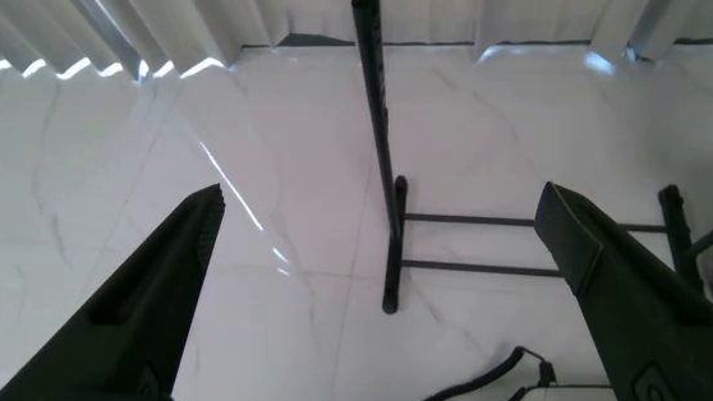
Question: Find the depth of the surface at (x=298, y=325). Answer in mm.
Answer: It's roughly 1080 millimetres from the lens.

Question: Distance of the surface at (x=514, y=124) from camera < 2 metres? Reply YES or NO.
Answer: YES

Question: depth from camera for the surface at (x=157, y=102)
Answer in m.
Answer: Around 1.557 metres.

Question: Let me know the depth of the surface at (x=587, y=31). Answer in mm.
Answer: The surface at (x=587, y=31) sits about 1391 millimetres away.

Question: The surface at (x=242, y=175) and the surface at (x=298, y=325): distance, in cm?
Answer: Roughly 53.6 centimetres in a straight line.

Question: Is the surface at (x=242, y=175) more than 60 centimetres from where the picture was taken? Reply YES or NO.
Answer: YES

